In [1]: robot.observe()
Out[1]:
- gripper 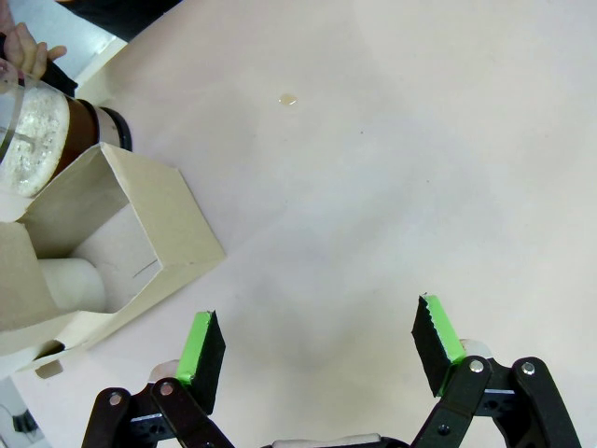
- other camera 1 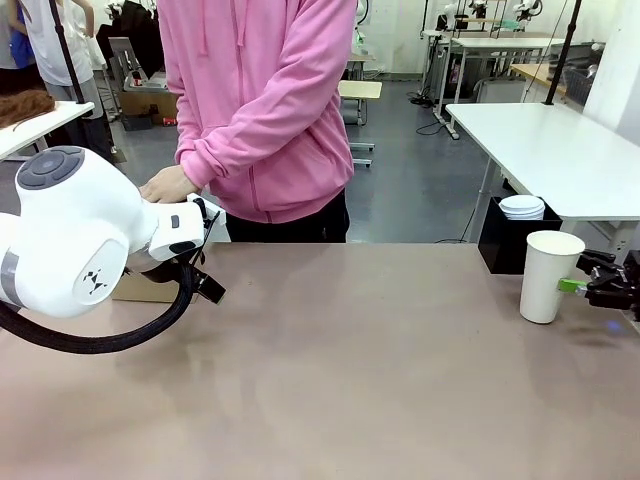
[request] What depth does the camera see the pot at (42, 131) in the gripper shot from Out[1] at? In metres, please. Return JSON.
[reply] {"estimate_m": 0.178}
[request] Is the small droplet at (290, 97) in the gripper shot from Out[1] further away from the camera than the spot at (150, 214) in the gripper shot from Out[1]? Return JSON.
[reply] {"estimate": true}
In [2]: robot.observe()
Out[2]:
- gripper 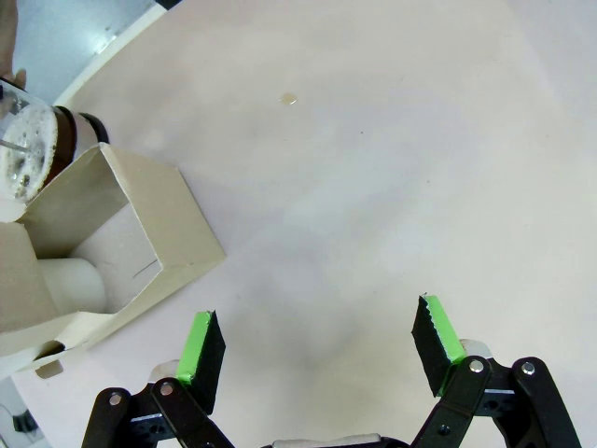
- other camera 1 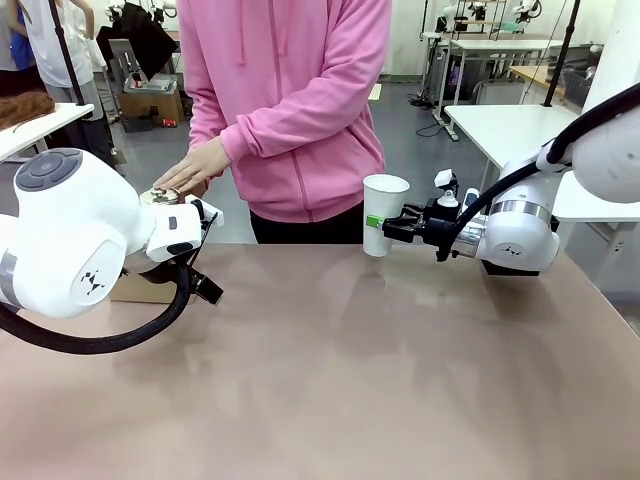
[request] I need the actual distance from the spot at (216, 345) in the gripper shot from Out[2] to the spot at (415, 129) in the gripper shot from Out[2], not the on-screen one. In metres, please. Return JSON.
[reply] {"estimate_m": 0.201}
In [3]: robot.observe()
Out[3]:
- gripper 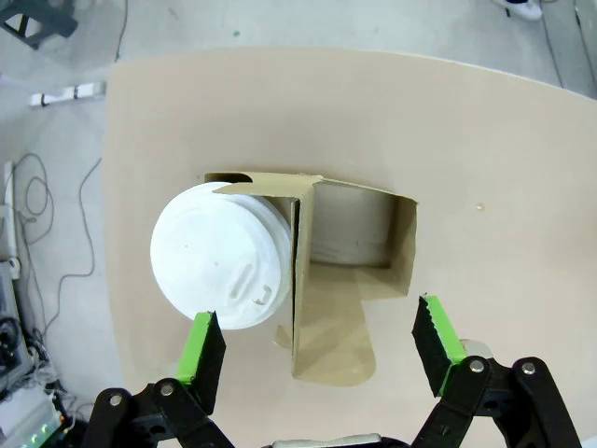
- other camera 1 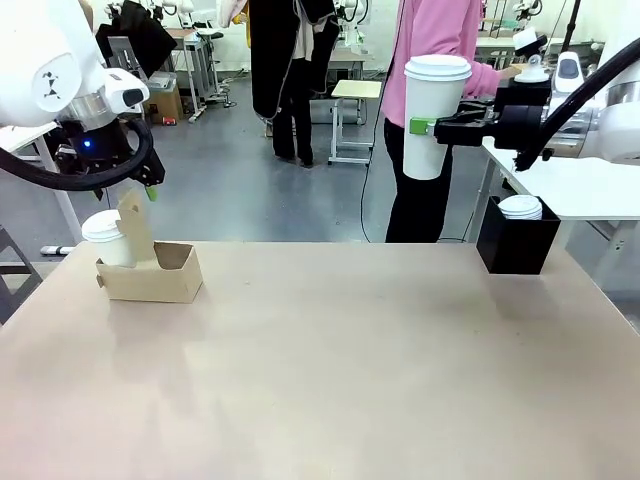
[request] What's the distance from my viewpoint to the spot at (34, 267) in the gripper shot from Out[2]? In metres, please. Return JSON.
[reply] {"estimate_m": 0.163}
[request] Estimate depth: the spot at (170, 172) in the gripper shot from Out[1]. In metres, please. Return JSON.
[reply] {"estimate_m": 0.239}
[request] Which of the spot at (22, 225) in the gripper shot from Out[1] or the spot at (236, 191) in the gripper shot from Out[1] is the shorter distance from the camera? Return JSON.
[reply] {"estimate": "spot at (22, 225) in the gripper shot from Out[1]"}
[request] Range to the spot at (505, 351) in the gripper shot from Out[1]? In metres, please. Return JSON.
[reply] {"estimate_m": 0.214}
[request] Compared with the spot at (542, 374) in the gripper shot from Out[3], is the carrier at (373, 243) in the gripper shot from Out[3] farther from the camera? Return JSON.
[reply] {"estimate": true}
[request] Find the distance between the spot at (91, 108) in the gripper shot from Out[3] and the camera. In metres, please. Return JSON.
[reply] {"estimate_m": 1.257}
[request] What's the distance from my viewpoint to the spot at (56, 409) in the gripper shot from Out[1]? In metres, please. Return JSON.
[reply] {"estimate_m": 0.272}
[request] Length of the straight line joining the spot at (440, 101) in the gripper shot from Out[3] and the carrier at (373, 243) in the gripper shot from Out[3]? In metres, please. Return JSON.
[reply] {"estimate_m": 0.179}
